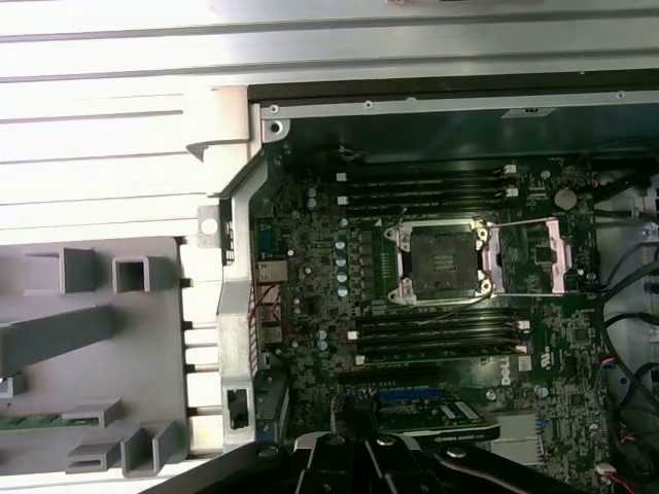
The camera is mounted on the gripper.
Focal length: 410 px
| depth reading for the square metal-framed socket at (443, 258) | 36 centimeters |
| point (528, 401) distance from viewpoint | 36 centimeters |
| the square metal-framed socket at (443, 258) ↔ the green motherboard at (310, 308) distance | 12 centimeters |
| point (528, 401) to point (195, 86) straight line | 42 centimeters |
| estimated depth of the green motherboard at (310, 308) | 36 centimeters |
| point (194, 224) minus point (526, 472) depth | 28 centimeters |
